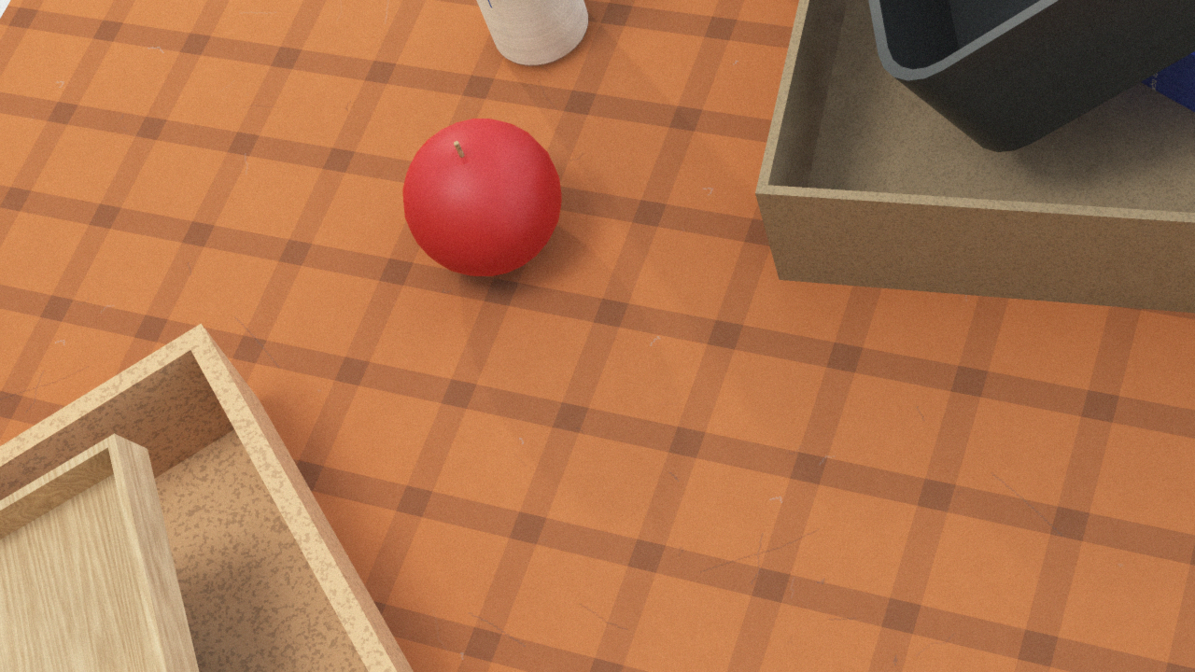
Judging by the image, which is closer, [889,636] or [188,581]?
[889,636]

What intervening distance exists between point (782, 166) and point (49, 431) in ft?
1.196

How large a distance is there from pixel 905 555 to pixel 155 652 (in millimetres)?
326

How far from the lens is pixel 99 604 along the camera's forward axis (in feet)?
2.841

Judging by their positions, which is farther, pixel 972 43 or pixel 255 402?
pixel 255 402

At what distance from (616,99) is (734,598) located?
294 mm

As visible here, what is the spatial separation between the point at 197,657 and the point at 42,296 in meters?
0.245

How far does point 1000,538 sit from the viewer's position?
88.5 centimetres

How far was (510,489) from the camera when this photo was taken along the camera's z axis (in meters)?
0.953

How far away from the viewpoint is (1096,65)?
881mm

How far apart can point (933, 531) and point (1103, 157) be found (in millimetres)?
212

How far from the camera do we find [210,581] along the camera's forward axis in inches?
37.80

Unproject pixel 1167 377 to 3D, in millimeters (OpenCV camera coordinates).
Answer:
(257, 19, 906)

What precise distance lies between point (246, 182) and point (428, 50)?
0.124 metres

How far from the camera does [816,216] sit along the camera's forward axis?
0.921m

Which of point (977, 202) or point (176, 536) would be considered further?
point (176, 536)

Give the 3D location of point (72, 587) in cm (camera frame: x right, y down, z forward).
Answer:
(-22.9, 11.0, 87.6)

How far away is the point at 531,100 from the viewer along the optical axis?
1.071 m

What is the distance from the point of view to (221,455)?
3.267ft

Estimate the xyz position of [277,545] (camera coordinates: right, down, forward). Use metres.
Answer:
(-0.153, 0.100, 0.962)

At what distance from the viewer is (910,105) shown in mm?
1010
